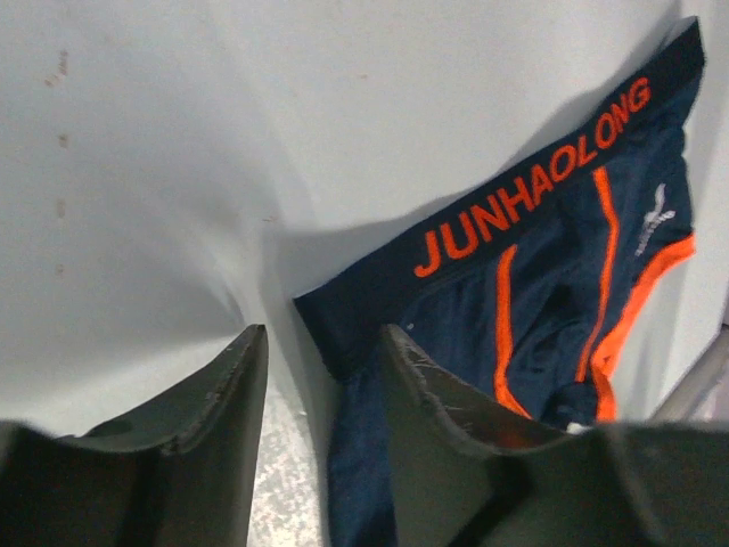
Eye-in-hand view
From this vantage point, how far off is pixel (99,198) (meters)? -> 0.113 m
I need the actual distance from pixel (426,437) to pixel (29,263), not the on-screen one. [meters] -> 0.096 m
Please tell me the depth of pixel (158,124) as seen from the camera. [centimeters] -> 11.9 cm
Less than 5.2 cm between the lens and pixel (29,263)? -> no
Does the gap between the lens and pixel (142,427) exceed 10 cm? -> no
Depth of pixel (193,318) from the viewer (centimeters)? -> 13.9 cm
